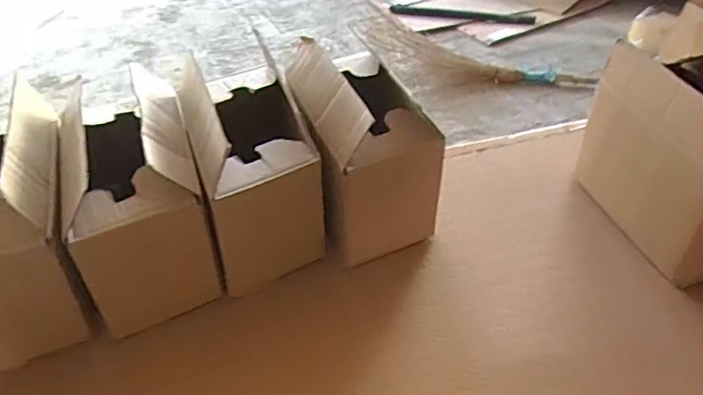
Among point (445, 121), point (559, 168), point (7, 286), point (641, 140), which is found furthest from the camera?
point (445, 121)

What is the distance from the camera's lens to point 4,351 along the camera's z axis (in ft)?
1.91

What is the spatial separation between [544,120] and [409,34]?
2.517 ft

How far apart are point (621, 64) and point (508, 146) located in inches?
8.87

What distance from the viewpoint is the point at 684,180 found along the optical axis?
0.65m

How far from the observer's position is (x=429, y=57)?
262.8 centimetres

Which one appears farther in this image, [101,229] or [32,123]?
[32,123]

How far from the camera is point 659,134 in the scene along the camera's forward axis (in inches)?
26.33

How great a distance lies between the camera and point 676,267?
700 millimetres

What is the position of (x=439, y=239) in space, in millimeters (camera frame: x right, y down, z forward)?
(116, 56, 750)

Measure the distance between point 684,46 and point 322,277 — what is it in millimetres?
580

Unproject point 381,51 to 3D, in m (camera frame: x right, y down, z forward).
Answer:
(0.136, -0.668, 2.609)

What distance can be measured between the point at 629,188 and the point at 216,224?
52.0 centimetres

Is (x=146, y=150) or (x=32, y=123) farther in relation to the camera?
(x=32, y=123)

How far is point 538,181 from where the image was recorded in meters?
0.86

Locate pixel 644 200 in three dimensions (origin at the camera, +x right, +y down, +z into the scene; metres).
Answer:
(0.368, 0.004, 0.719)

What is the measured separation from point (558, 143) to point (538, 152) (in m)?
0.05

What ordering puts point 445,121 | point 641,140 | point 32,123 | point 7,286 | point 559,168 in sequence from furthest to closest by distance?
point 445,121 > point 559,168 > point 641,140 > point 32,123 > point 7,286

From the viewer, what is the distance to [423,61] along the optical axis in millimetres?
2636

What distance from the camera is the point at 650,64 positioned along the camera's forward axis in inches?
26.18

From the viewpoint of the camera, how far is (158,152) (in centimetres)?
57.7

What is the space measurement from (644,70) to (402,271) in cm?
37.5
